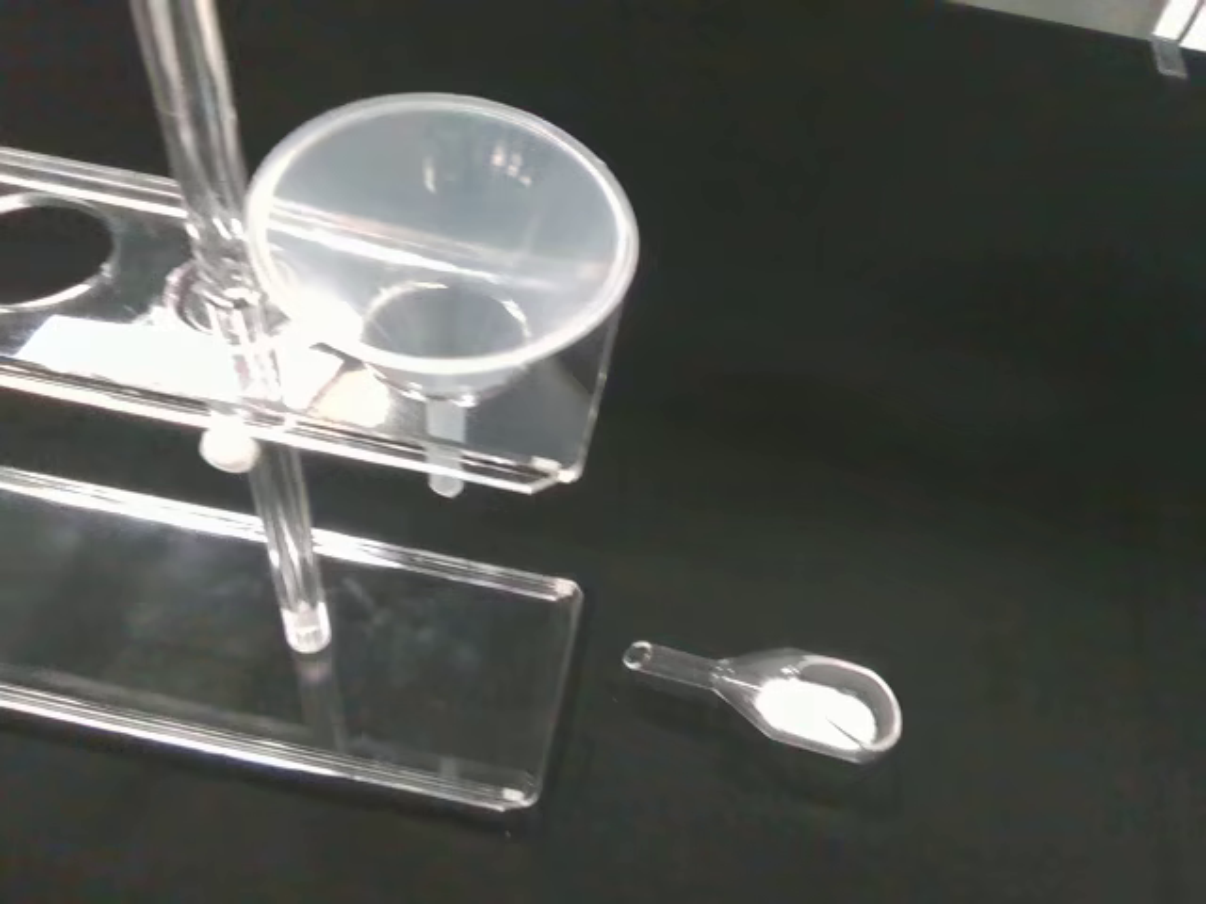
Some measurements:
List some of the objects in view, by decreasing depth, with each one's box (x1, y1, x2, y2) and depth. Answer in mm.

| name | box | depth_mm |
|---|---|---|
| clear glass weighing scoop | [624, 642, 903, 763] | 448 |
| white powder | [754, 678, 878, 751] | 446 |
| clear plastic funnel | [247, 94, 637, 405] | 308 |
| clear acrylic funnel stand | [0, 0, 637, 812] | 308 |

